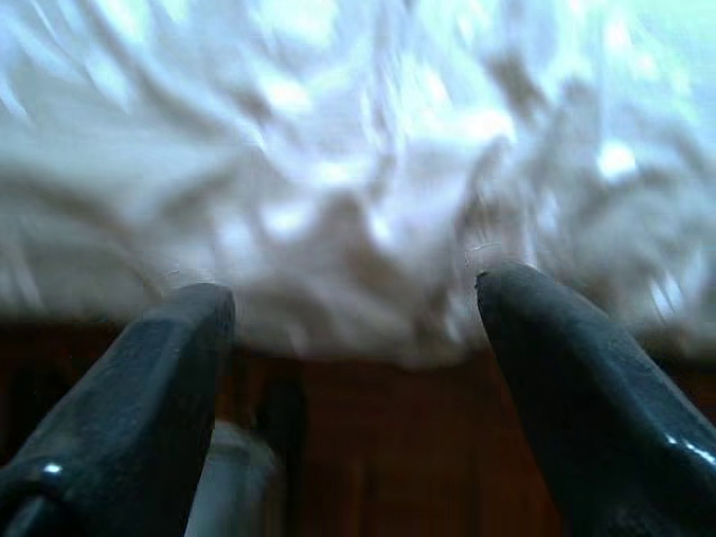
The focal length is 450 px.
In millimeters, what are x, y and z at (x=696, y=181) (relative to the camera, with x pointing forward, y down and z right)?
(241, -44, 184)

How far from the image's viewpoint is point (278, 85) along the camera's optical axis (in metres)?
0.22

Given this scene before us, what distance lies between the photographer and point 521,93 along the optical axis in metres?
0.23

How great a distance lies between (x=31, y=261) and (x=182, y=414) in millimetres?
233

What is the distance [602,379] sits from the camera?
6.0 cm

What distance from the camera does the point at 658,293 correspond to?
0.852ft

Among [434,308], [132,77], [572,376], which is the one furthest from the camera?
[434,308]

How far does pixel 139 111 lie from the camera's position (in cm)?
21.8

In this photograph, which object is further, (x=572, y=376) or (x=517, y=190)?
(x=517, y=190)

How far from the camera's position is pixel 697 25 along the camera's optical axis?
23.6cm

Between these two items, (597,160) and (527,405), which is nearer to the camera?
(527,405)

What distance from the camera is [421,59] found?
0.22 meters

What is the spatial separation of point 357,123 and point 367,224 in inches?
1.95

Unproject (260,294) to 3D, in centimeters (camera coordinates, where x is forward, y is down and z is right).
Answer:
(24.6, 1.7, -5.3)

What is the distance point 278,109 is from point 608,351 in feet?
0.64

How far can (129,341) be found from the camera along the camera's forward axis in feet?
0.22

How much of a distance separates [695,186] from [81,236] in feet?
1.08

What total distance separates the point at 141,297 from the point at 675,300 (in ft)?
1.00

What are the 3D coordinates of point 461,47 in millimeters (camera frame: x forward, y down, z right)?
(225, -109, 53)

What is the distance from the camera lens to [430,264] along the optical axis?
0.792 feet

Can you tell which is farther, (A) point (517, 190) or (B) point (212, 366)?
(A) point (517, 190)

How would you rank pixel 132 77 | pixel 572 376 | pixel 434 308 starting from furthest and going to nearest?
1. pixel 434 308
2. pixel 132 77
3. pixel 572 376

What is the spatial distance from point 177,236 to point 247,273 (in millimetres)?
40
